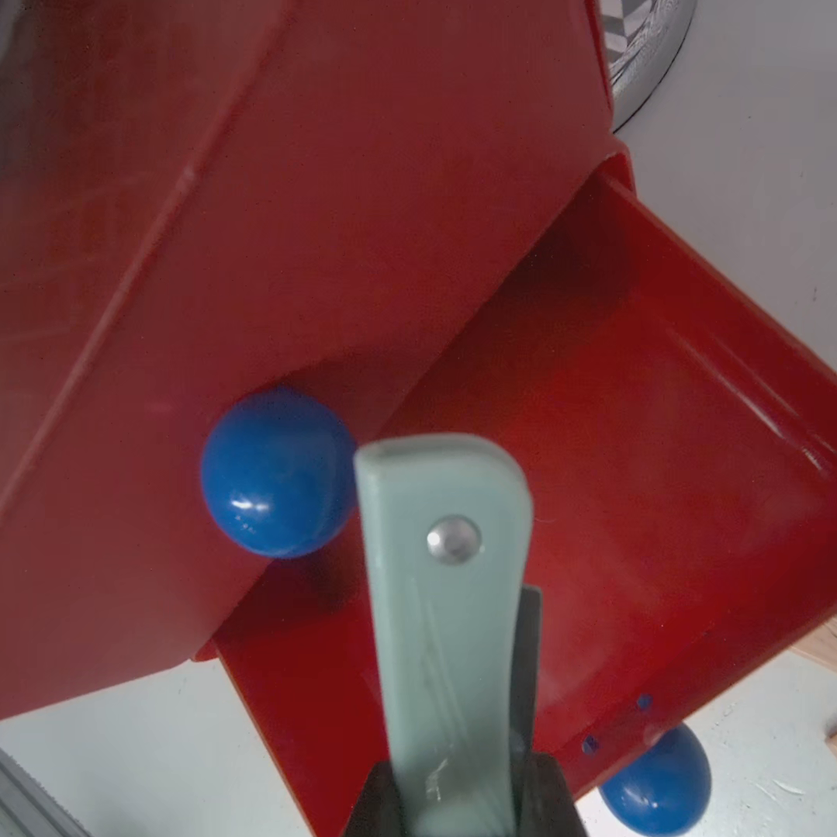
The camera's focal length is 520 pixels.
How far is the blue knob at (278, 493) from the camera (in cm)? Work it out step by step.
Real size ≈ 3.1 cm
Opposite edges: (278, 388), (278, 557)
Size in pixels = 557 − 388 = 169 px
Distance = focal length × real size / size in pixels = 520 × 3.1 / 169 = 9.5 cm
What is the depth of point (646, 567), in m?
0.196
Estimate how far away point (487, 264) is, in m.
0.127
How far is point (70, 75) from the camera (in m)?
0.088
